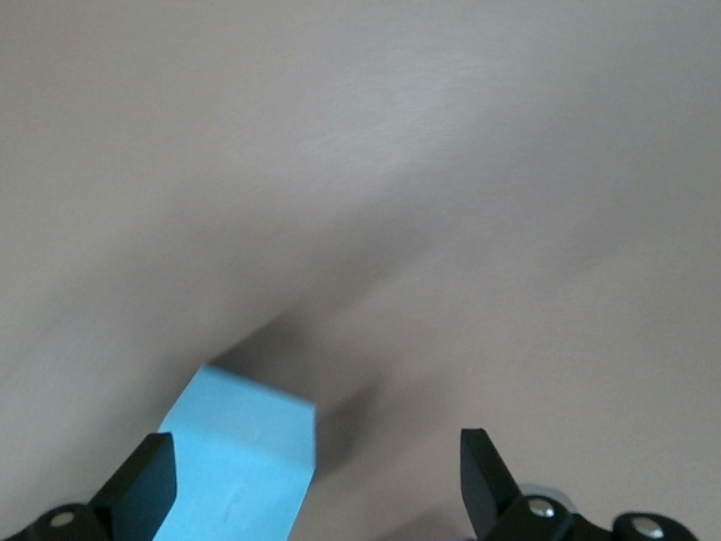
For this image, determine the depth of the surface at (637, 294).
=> 24.8 cm, roughly.
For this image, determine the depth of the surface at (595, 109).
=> 23.2 cm, roughly.
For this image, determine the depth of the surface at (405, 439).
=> 25.0 cm, roughly.
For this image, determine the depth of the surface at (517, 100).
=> 22.8 cm, roughly.
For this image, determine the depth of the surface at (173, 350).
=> 23.4 cm, roughly.
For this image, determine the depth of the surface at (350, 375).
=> 24.3 cm, roughly.
